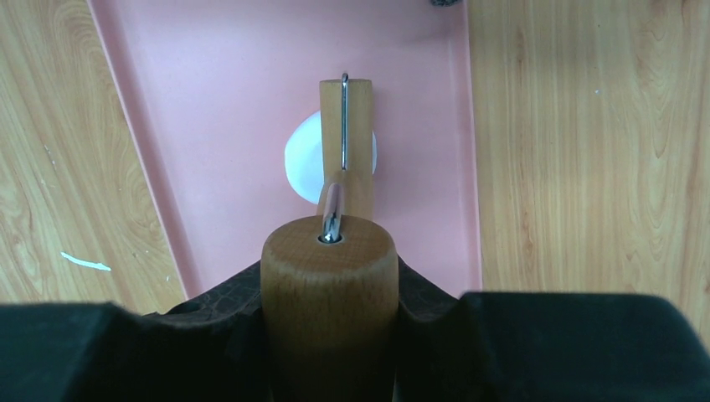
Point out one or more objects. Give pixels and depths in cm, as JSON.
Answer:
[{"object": "roller", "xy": [346, 138], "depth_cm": 21.1}, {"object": "pink mat", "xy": [209, 92], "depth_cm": 23.2}, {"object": "dough", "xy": [301, 155], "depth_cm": 22.9}]

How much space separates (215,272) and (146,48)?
0.158 metres

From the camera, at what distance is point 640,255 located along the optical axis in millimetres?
308

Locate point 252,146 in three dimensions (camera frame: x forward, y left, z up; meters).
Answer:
(0.245, 0.067, 0.035)

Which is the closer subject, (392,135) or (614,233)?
(392,135)

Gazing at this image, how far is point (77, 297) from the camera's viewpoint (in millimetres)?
262

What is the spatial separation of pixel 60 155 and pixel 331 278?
243 mm

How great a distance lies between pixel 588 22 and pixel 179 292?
35.4 cm

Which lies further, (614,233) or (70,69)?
(614,233)

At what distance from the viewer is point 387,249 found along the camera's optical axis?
3.73 inches

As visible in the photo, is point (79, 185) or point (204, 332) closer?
point (204, 332)

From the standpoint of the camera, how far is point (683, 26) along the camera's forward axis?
257 millimetres

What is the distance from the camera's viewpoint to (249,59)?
0.230 metres

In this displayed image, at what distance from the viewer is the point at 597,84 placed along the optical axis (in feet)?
0.859

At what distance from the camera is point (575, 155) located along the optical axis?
0.904 feet

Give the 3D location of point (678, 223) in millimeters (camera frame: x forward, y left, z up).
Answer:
(303, -279, -21)

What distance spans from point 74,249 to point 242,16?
0.199 meters

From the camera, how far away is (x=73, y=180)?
0.239 m
